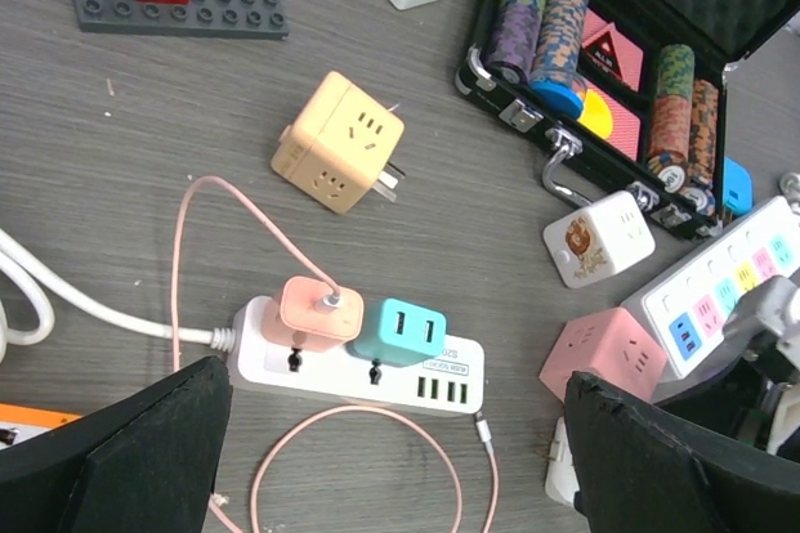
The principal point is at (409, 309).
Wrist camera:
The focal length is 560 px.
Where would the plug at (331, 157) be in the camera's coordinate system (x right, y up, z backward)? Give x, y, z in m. (-0.045, 0.089, -0.323)
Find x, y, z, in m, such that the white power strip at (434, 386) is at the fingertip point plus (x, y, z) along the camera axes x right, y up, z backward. (0.019, -0.030, -0.200)
